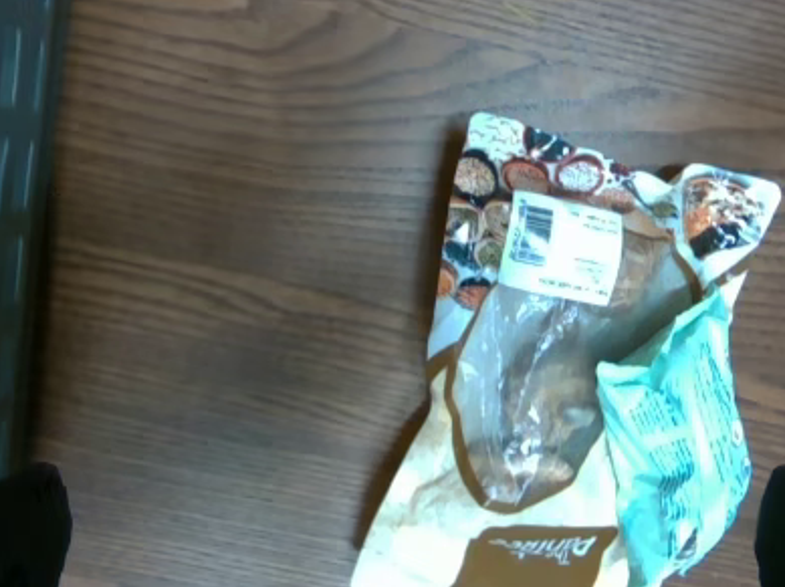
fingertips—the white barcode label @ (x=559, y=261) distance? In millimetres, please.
195
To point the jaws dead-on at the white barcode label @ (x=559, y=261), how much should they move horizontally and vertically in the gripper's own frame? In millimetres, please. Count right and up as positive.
65, -45
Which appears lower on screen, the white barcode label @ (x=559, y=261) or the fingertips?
the fingertips
